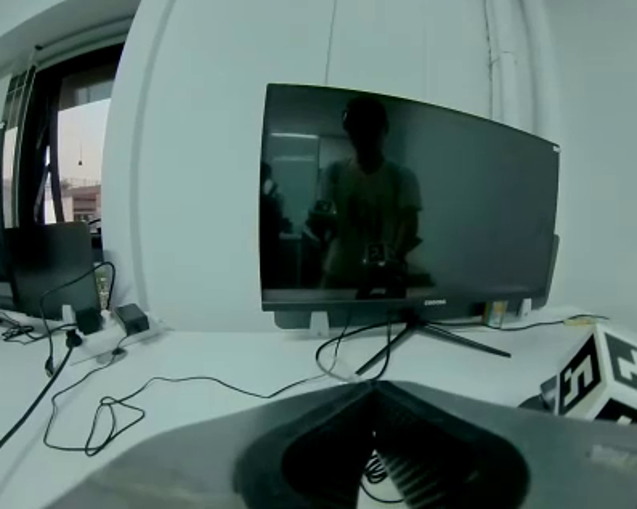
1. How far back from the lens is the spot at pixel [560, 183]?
21.8 inches
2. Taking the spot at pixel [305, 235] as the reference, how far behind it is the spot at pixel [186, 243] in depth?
7.7 inches
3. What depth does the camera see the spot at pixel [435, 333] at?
18.5 inches
